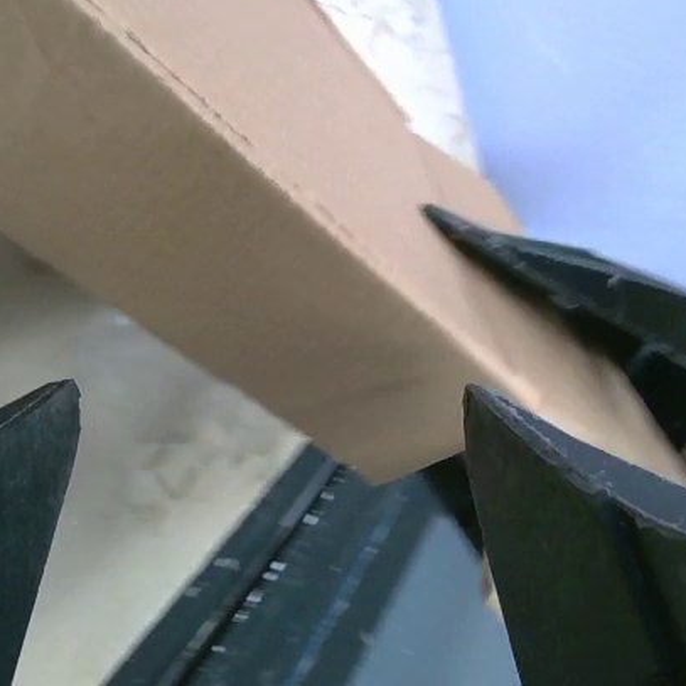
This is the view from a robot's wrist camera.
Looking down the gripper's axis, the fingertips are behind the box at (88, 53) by 0.045 m.
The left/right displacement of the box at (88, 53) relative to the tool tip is 0.036 m to the left.
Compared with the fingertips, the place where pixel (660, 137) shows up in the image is higher.
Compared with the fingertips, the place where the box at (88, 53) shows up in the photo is higher.
